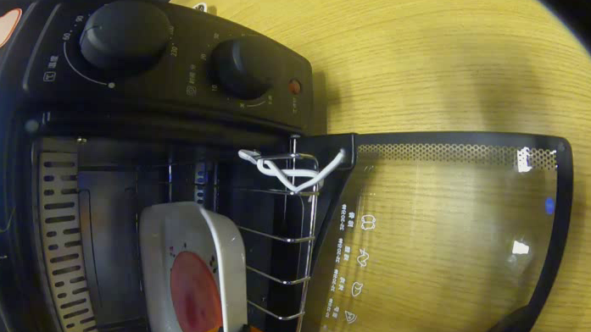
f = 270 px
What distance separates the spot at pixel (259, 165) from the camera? Somewhere near 5.3 inches.
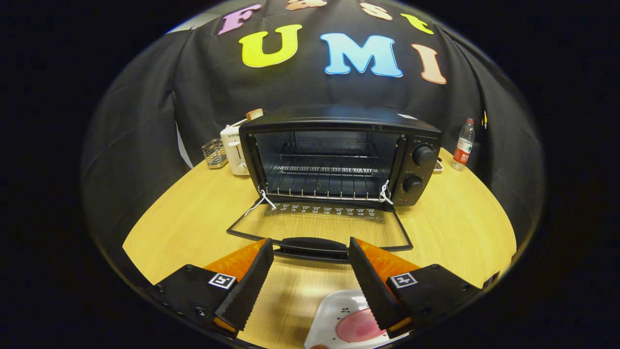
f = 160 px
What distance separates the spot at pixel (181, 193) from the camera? Somewhere near 12.8 inches.
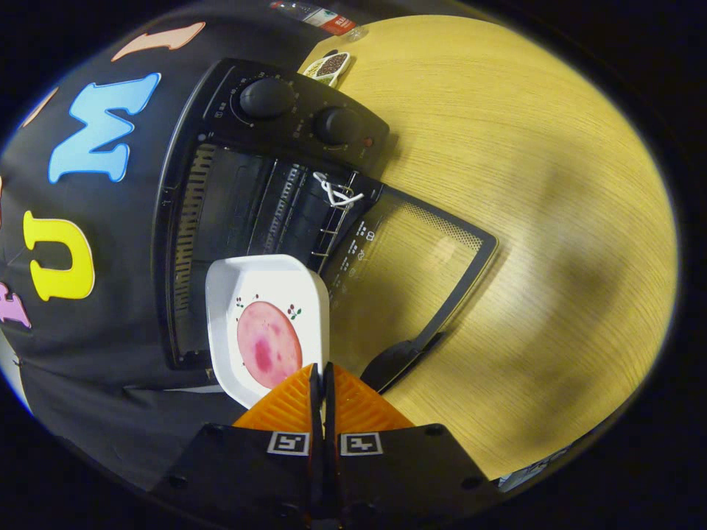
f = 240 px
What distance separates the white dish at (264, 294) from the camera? Somewhere near 6.6 inches.
